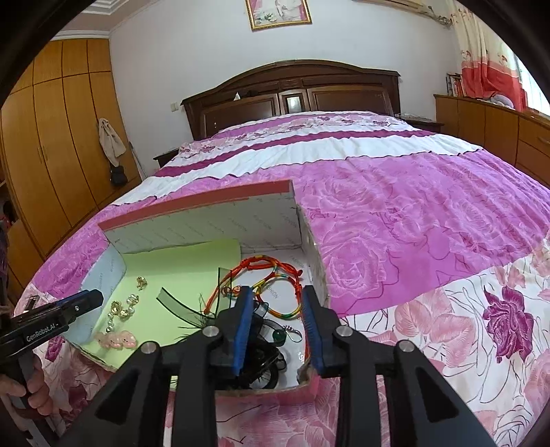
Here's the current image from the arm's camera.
Weighing the spot at x=325, y=98 against the spot at x=301, y=241 for camera distance, the nearer is the spot at x=301, y=241.
In the real scene, the box @ x=206, y=220 and the green bead charm @ x=279, y=335 are separated by 137 mm, point to point.
Ranking the spot at x=160, y=356 and the green bead charm @ x=279, y=335 by depth, the farther comes out as the green bead charm @ x=279, y=335.
In this image, the depth of the box @ x=206, y=220 is roughly 207 mm.
By my estimate, the pink floral bed @ x=395, y=206 is 243 mm from the camera.
Seen from the camera, the spot at x=371, y=301 lies at a depth of 151 mm.
